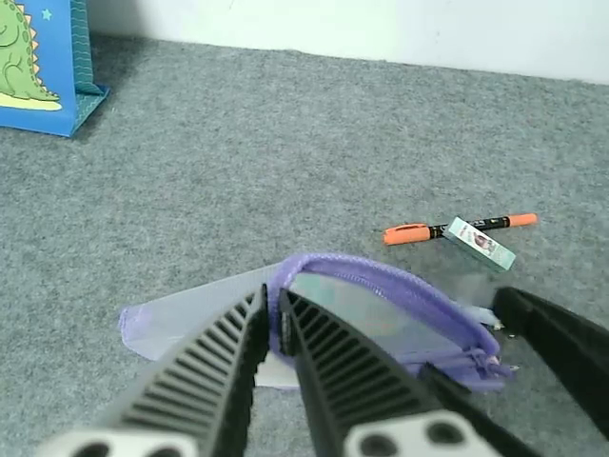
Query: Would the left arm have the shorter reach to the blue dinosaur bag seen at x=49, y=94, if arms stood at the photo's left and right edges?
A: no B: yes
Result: B
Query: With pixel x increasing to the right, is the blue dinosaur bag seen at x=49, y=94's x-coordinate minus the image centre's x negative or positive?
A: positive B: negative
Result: B
